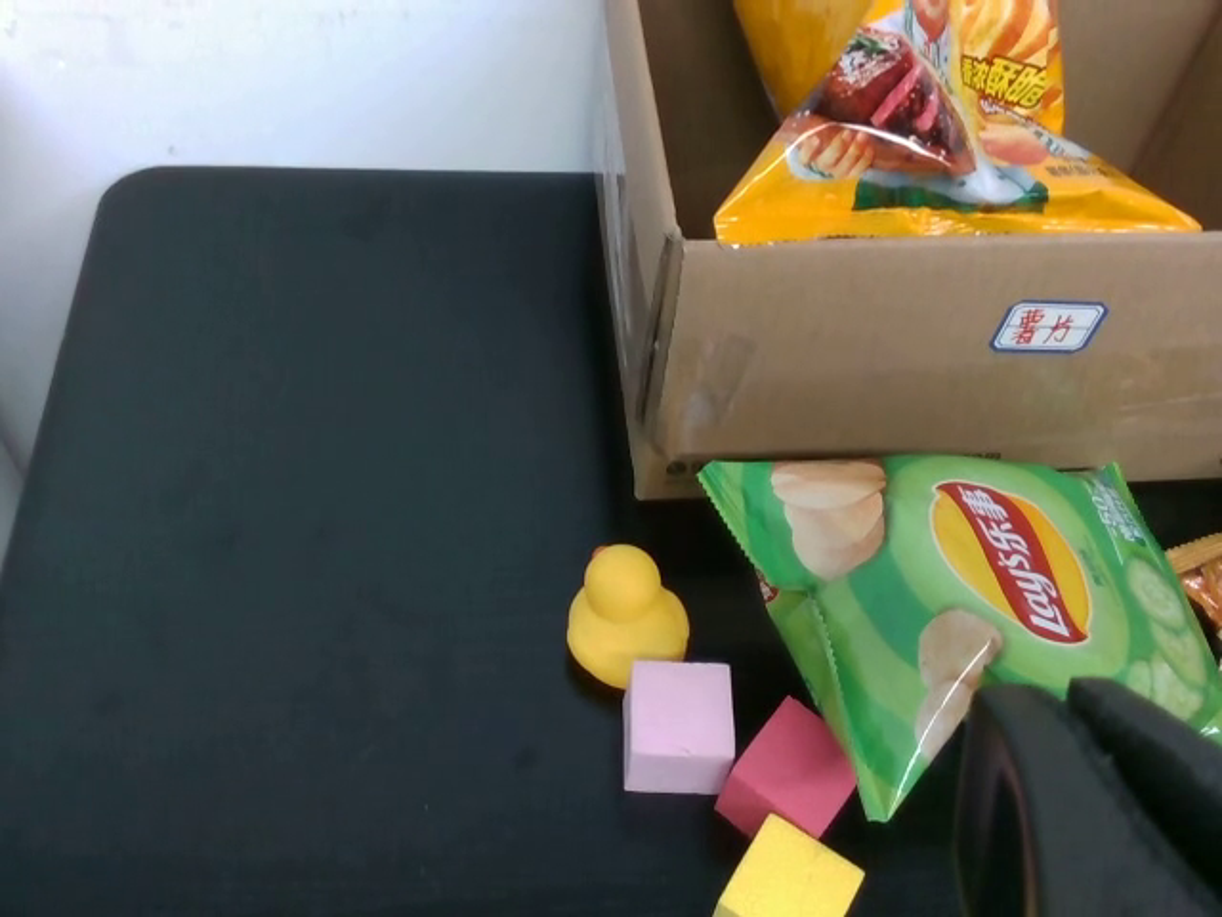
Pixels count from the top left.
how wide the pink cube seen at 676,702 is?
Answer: about 0.038 m
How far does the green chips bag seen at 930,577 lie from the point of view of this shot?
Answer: about 0.384 m
